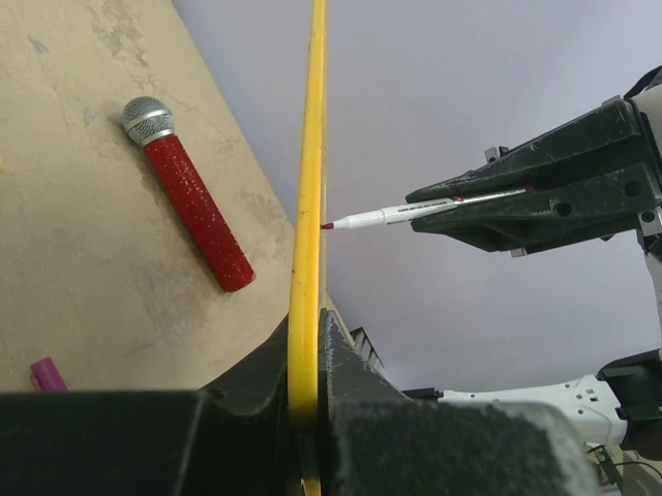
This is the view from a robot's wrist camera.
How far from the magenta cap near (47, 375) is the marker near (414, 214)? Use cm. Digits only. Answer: 25.3
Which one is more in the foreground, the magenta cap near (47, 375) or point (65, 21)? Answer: magenta cap near (47, 375)
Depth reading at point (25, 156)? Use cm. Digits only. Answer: 31.5
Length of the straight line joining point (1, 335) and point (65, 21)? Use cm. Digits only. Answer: 35.0
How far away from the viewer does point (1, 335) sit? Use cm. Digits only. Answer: 25.1
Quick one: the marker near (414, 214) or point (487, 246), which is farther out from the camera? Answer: point (487, 246)
